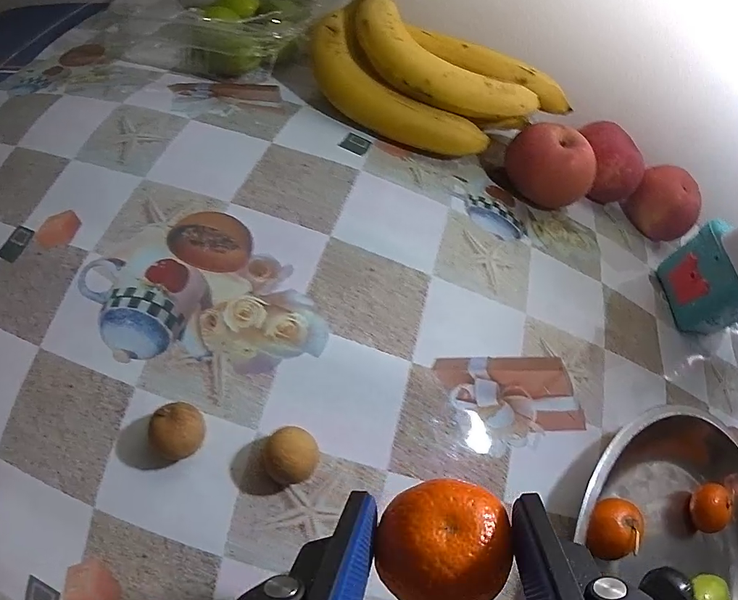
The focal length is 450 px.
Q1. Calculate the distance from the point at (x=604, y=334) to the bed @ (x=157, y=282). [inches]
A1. no bed visible

Q2. Please compute the straight-line distance between the point at (x=660, y=445) and the point at (x=654, y=537). [inches]
A2. roughly 2.5 inches

Q3. Which sits in front relative to the camera, the point at (x=507, y=574) or the point at (x=149, y=416)?
A3. the point at (x=507, y=574)

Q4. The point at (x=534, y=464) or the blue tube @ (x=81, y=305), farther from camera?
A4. no blue tube in this image

